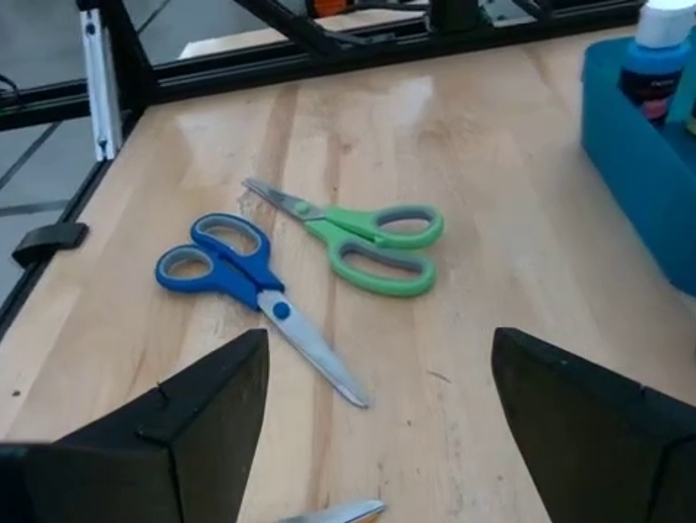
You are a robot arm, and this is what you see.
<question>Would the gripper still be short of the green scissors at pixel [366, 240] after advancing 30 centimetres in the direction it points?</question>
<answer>No.</answer>
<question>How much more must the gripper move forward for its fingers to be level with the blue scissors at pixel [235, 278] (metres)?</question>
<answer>0.191</answer>
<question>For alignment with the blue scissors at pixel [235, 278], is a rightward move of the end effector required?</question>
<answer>No.</answer>
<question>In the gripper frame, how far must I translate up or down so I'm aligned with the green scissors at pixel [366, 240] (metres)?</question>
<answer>down 0.038</answer>
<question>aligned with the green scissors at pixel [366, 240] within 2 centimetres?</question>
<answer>No.</answer>
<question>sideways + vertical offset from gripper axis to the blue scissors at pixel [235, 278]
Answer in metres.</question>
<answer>left 0.074, down 0.061</answer>
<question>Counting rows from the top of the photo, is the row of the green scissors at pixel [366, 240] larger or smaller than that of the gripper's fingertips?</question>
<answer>Smaller.</answer>
